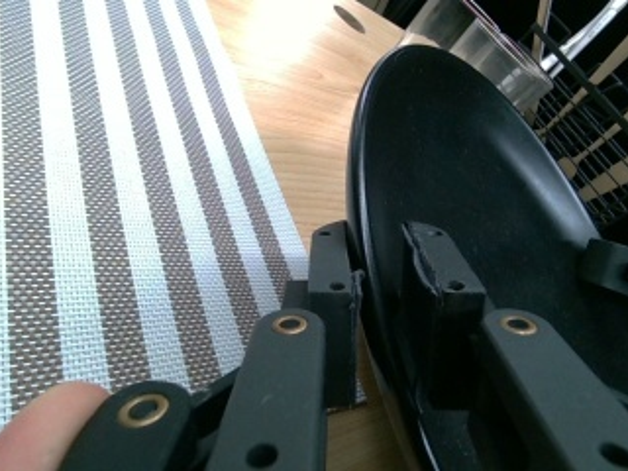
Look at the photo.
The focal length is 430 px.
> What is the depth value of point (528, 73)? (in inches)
~12.3 inches
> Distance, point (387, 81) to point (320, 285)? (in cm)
~11.5 centimetres
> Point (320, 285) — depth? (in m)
~0.079 metres
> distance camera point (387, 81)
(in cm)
~16.6 centimetres
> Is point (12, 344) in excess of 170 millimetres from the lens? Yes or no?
no
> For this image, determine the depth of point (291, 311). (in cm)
~7.5 centimetres
